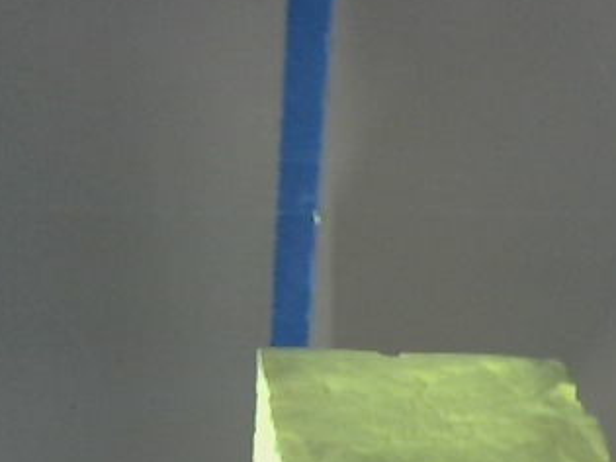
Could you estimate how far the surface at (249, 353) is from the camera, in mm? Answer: 238 mm
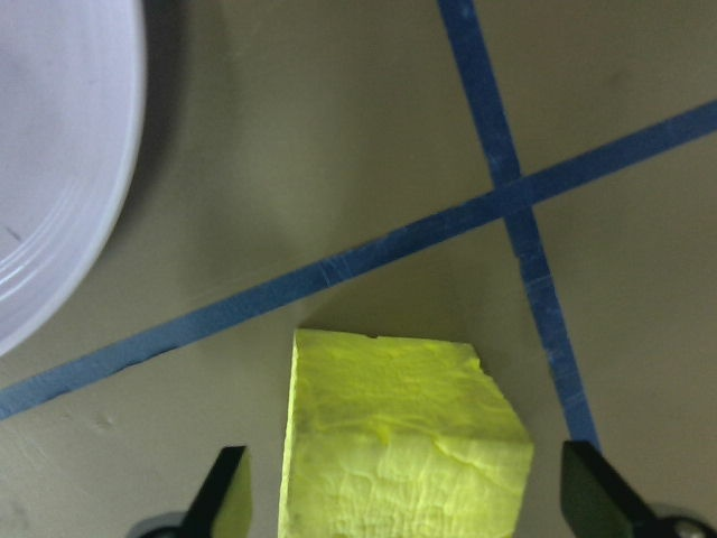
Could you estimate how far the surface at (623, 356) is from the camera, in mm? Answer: 190 mm
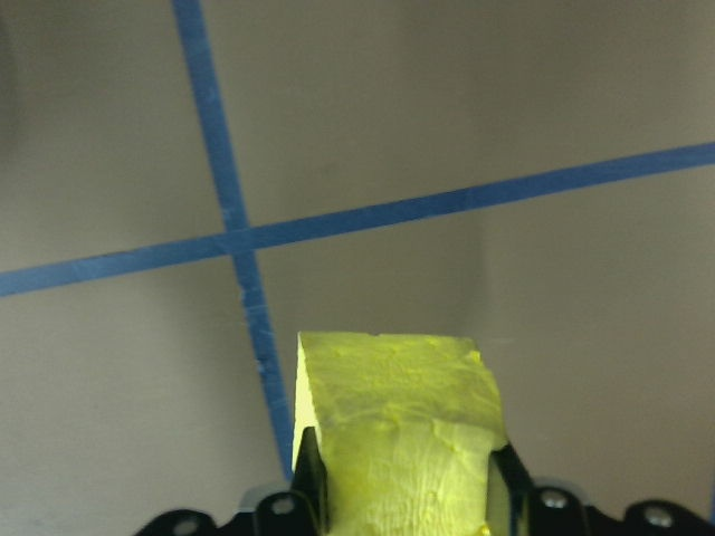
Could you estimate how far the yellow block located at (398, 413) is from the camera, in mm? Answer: 137 mm
